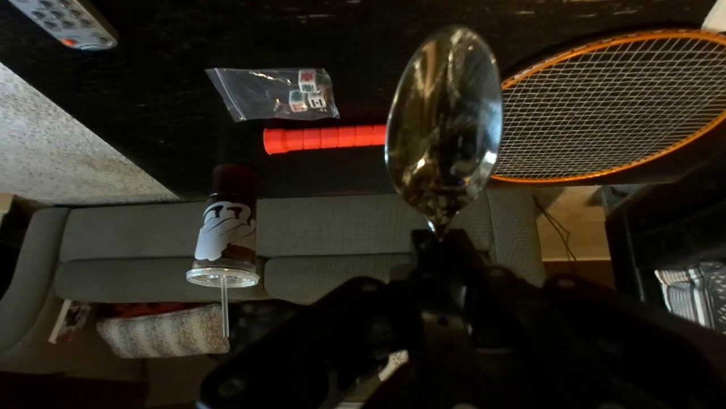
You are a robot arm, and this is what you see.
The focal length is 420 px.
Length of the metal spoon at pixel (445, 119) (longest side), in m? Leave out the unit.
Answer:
0.068
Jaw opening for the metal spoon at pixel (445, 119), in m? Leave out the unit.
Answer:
0.042
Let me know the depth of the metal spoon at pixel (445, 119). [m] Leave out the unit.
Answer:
0.150
